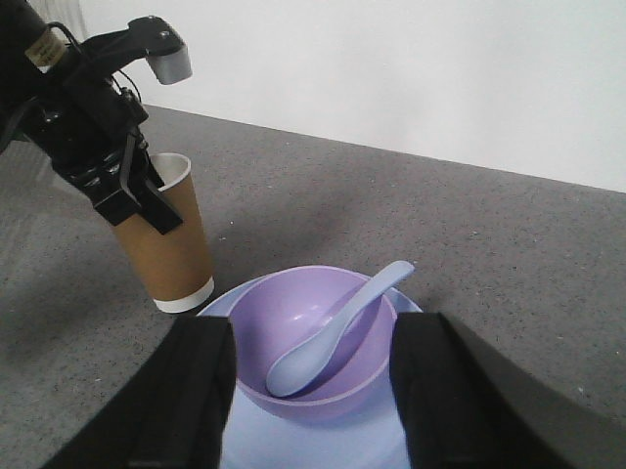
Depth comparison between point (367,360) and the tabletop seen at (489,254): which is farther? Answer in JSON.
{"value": "tabletop seen at (489,254)"}

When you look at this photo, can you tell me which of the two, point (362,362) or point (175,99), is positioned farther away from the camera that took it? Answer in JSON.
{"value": "point (175,99)"}

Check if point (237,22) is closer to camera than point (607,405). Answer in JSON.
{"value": false}

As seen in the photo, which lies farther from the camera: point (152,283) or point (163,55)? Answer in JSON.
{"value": "point (152,283)"}

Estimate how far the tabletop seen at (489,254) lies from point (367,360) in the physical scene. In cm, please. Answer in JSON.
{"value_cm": 19.4}

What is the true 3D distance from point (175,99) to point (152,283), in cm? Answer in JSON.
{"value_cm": 58.8}

